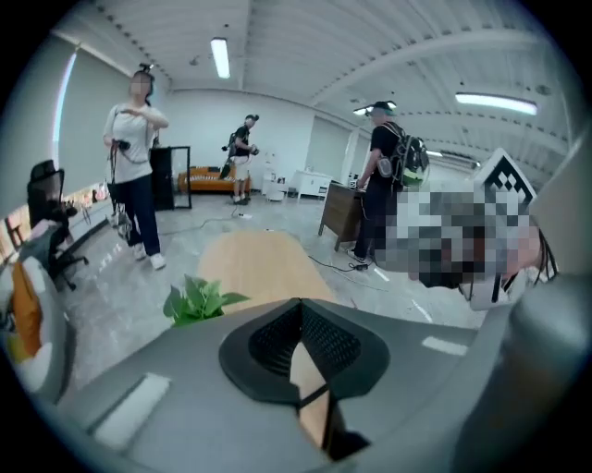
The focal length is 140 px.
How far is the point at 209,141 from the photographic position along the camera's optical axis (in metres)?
2.837

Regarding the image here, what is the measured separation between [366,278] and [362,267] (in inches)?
5.64

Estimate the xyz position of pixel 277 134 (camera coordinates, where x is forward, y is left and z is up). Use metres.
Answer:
(3.296, 0.549, 2.691)

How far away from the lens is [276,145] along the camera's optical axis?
343.1cm

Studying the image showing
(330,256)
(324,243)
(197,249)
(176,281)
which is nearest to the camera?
(176,281)

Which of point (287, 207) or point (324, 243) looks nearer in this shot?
point (324, 243)

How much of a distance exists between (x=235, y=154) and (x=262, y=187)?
148.0cm

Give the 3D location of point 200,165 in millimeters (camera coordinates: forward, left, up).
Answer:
(3024, 2554, 1783)

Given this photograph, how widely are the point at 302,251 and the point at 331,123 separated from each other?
4.681 metres

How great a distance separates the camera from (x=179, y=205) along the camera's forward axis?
6.419 feet

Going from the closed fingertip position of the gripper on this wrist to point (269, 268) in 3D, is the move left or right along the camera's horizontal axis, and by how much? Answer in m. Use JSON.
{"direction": "left", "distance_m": 0.124}

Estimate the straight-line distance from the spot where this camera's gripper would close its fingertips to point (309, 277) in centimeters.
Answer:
47.2

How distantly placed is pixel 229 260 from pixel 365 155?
18.877 ft

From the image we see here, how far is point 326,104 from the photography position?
2995mm

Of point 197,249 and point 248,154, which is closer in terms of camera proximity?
point 197,249

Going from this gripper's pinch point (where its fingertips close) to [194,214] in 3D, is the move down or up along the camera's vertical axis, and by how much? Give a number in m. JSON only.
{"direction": "up", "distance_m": 0.348}

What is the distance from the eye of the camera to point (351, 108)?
290.2 cm

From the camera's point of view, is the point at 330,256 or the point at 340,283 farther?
the point at 330,256

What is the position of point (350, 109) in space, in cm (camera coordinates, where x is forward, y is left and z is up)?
(295.3, -145.9, 343.4)

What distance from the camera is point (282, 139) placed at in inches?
134.43

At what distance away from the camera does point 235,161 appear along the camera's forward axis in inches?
86.44

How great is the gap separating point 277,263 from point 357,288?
921mm

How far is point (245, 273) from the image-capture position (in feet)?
1.695

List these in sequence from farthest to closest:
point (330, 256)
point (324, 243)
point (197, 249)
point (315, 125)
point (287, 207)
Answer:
point (315, 125), point (287, 207), point (324, 243), point (330, 256), point (197, 249)

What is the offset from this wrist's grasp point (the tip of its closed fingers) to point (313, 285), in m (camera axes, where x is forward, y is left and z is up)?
(0.414, -0.054, -0.154)

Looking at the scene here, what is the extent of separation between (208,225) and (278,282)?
1.658 metres

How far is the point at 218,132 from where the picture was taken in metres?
2.809
